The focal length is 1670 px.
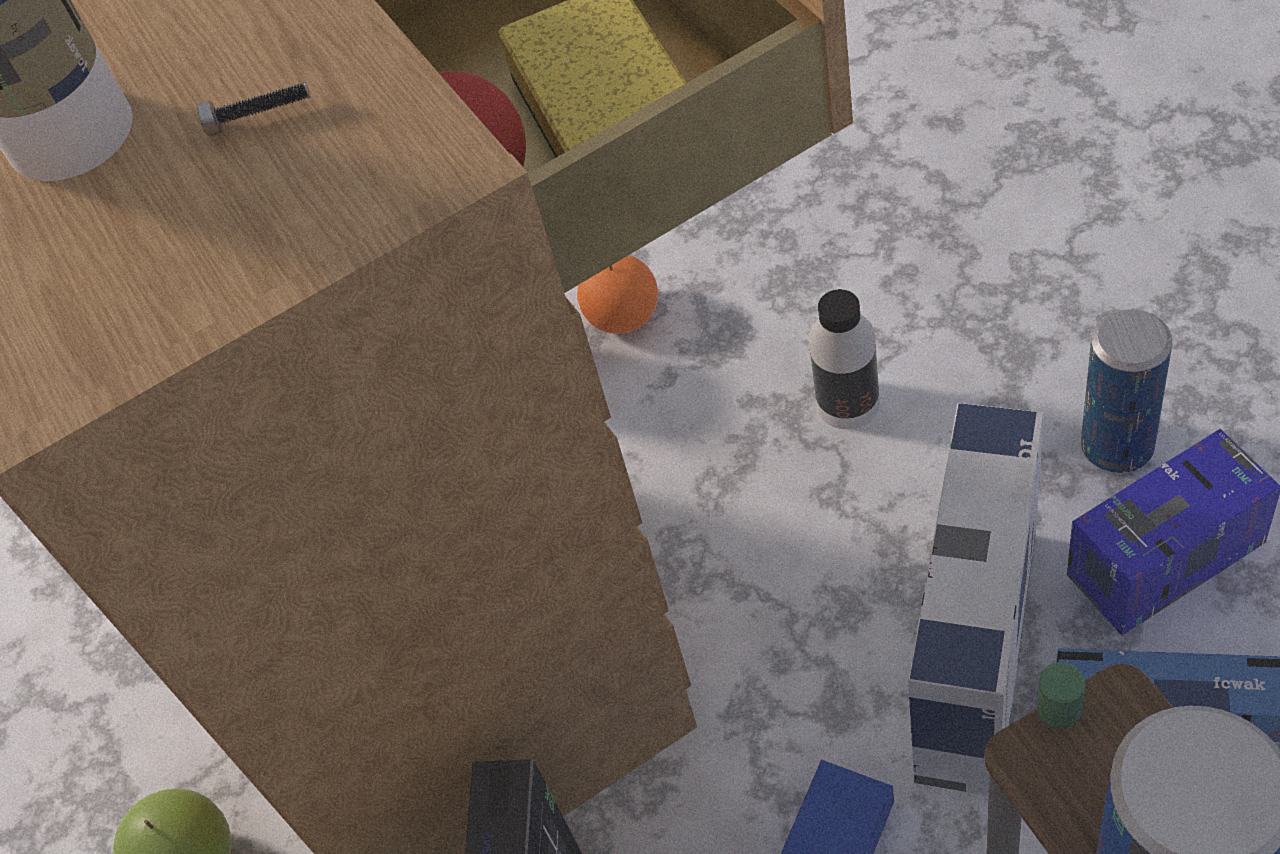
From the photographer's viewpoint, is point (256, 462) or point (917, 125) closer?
point (256, 462)

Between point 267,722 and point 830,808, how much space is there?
393 millimetres

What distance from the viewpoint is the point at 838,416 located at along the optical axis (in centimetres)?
127.3

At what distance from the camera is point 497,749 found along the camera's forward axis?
3.377 ft

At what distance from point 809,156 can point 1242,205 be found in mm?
359

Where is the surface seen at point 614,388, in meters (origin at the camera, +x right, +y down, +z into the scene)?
(-0.020, -0.031, 1.343)

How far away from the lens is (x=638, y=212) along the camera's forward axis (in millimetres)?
803

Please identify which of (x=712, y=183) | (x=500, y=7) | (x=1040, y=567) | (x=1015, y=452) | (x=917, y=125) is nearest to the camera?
(x=712, y=183)

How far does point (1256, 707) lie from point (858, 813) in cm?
26.2

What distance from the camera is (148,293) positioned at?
70.5 centimetres

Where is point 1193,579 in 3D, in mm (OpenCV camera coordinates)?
(380, 105, 1149)

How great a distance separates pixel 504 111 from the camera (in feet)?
2.659

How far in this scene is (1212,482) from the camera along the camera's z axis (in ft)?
3.690

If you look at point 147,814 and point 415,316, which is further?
point 147,814

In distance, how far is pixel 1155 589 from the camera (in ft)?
3.688

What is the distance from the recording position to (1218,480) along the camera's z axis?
1125mm

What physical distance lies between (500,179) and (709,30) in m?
0.231

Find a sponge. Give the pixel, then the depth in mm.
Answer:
[586, 67], 844 mm
